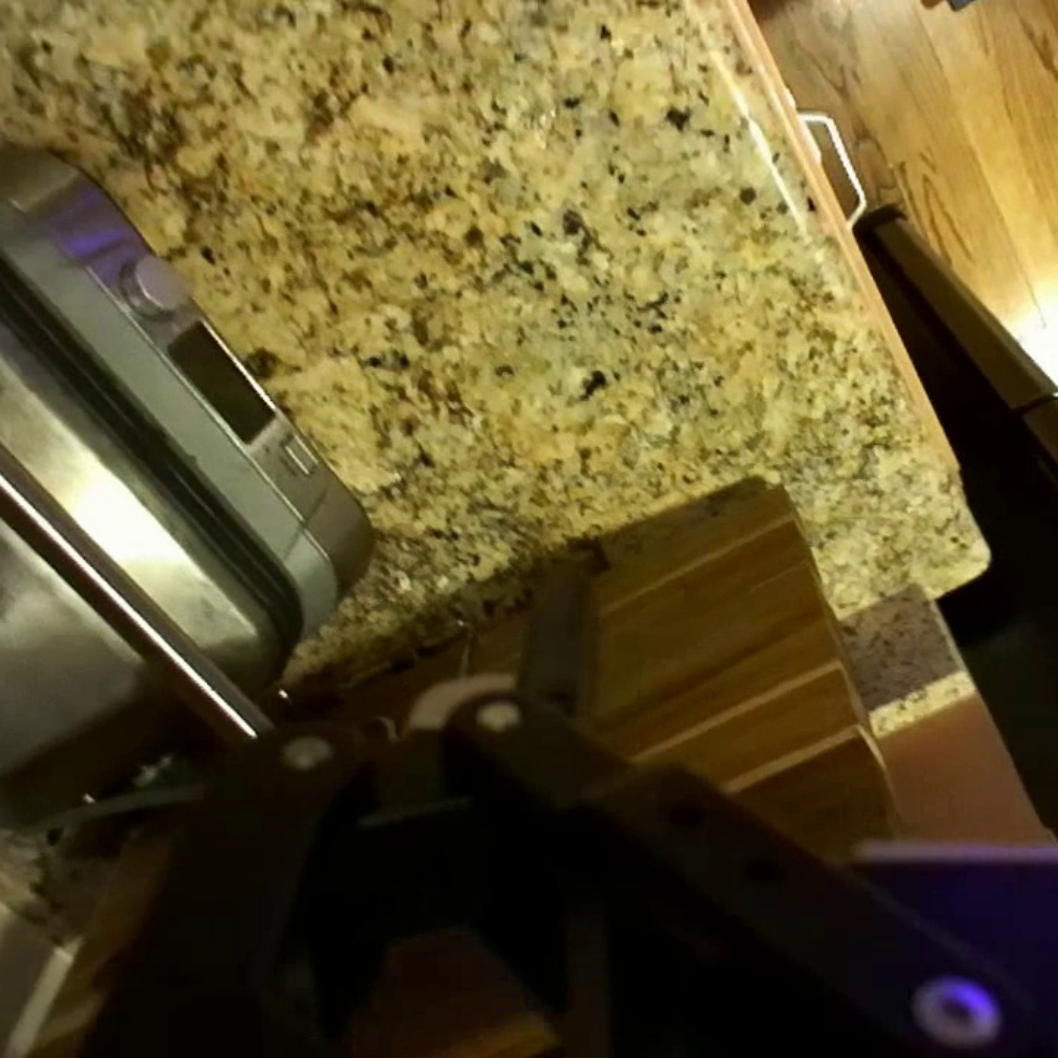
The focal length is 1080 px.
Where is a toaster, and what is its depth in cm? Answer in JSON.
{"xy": [60, 531], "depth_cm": 46.1}
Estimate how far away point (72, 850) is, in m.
0.733
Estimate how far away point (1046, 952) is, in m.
0.085
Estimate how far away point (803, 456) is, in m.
0.694
